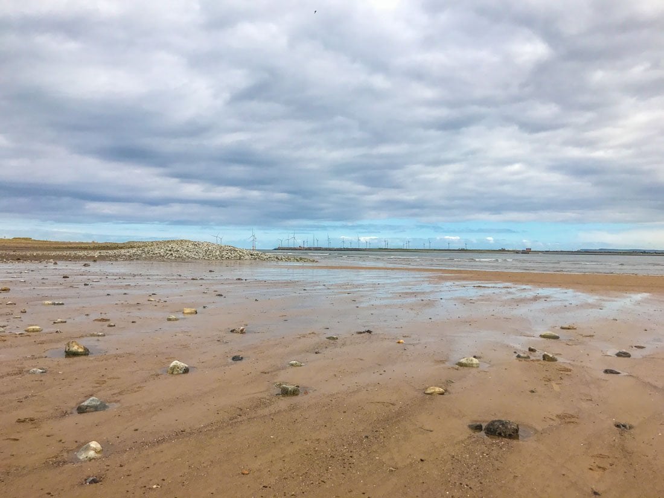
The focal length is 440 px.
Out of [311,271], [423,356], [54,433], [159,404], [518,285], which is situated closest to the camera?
[54,433]

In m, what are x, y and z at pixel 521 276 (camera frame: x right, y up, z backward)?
(14.50, -2.08, -33.31)

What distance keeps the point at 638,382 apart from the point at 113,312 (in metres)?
11.9

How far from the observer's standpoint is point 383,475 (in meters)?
3.87

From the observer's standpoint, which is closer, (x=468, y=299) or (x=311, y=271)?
(x=468, y=299)

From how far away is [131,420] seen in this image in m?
4.93

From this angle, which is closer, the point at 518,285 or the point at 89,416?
the point at 89,416

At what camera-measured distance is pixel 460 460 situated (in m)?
4.18

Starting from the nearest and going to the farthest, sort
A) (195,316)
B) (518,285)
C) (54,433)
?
(54,433), (195,316), (518,285)

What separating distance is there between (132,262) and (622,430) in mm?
44558

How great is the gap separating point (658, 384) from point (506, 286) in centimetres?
1778

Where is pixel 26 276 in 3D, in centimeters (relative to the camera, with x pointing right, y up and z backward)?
(-1614, -144, -2306)

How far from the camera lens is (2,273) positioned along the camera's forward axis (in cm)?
2438

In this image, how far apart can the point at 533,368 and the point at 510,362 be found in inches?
17.6

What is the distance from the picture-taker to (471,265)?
51.1 metres

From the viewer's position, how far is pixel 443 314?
514 inches

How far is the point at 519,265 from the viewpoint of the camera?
56.2 m

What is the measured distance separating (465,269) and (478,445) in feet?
129

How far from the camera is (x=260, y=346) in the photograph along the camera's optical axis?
8.49 metres

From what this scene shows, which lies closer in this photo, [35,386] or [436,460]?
[436,460]

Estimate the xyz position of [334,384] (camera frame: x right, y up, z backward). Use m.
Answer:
(0.03, -1.97, -6.33)

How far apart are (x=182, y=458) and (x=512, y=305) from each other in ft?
45.5

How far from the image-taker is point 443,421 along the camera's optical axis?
5.11 meters
